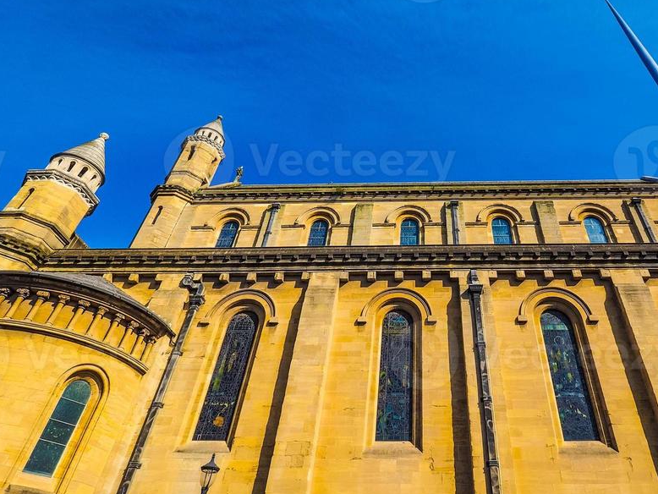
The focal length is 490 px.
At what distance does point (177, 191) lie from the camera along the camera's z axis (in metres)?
25.6

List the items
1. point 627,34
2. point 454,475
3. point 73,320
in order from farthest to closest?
point 627,34, point 73,320, point 454,475

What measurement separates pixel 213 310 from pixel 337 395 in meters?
5.42

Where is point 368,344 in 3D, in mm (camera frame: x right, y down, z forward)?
(1380, 3050, 15982)

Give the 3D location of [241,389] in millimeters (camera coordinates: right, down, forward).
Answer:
(-2456, 4200, 16012)

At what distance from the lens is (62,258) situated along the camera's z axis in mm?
20236

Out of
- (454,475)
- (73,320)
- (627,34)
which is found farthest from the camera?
(627,34)

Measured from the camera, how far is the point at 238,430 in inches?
592

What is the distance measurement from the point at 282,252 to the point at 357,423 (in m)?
6.56

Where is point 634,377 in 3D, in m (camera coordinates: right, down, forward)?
(9.11, 3.91, 13.64)

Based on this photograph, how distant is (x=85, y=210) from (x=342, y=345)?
13533mm

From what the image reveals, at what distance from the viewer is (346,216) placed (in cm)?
2421

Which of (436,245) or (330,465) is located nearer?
(330,465)

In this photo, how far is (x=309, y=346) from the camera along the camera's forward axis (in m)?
15.8

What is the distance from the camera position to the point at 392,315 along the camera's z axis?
16882mm

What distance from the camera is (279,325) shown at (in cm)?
1694

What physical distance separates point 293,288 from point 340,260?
1.85 meters

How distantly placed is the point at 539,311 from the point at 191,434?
11.3 m

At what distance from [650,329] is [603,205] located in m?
9.72

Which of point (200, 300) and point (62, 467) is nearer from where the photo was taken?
point (62, 467)

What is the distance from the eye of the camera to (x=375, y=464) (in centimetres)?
1363

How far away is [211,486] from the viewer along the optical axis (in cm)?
1427
